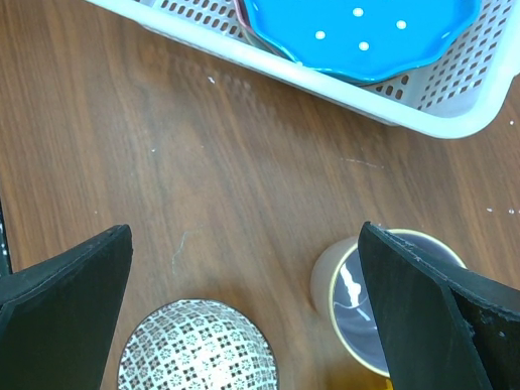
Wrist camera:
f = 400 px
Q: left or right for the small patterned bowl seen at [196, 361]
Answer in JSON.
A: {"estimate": "left"}
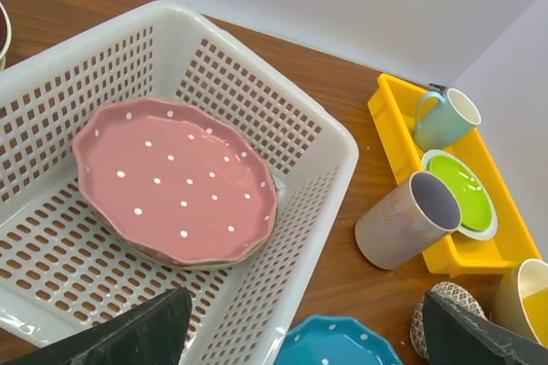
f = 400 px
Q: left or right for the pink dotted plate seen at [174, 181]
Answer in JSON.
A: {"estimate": "left"}
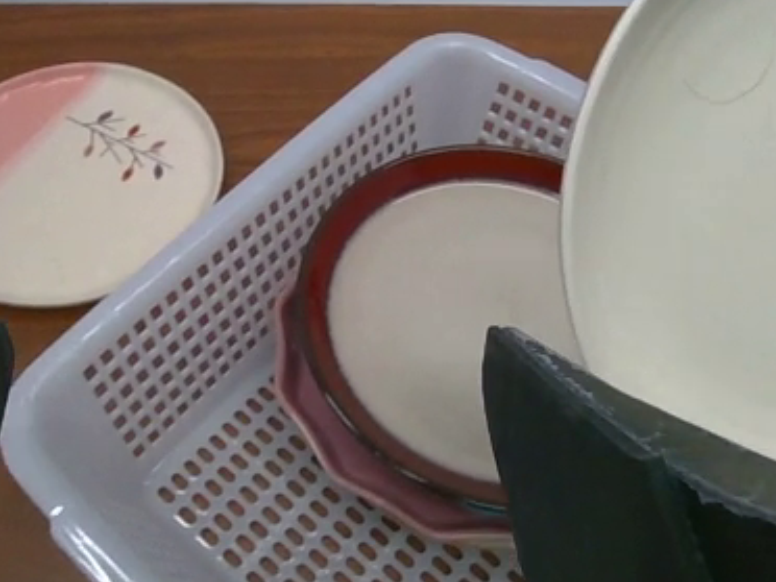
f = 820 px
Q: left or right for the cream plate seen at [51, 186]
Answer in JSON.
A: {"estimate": "left"}
